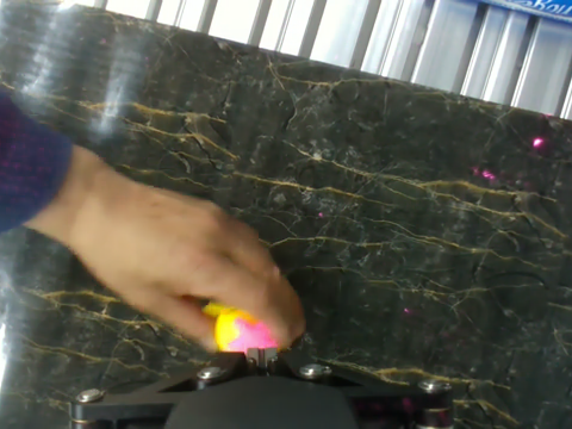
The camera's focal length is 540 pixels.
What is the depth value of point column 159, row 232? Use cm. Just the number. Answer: 28
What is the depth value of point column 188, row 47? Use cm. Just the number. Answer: 38
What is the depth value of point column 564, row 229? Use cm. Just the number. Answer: 39
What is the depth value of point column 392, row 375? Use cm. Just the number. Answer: 39
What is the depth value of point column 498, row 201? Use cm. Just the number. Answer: 39
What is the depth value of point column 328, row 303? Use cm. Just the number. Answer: 39
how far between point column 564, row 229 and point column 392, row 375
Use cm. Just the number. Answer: 16
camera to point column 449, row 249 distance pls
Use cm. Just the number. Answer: 39
